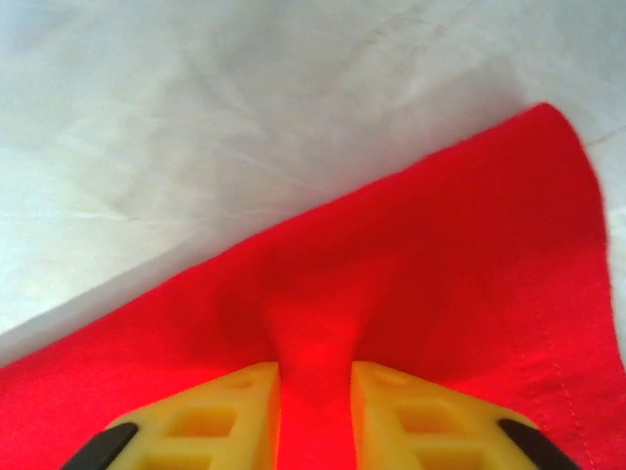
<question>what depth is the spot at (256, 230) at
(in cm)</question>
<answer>8.3 cm</answer>
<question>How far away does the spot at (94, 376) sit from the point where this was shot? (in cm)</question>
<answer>9.2 cm</answer>
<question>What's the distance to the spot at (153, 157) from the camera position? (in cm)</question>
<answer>7.6 cm</answer>
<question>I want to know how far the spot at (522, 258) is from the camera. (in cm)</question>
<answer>7.7 cm</answer>
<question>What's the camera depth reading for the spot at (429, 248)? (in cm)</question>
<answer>7.8 cm</answer>
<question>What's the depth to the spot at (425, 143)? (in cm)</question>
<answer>7.2 cm</answer>
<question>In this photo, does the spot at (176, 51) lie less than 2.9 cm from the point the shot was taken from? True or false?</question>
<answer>False</answer>
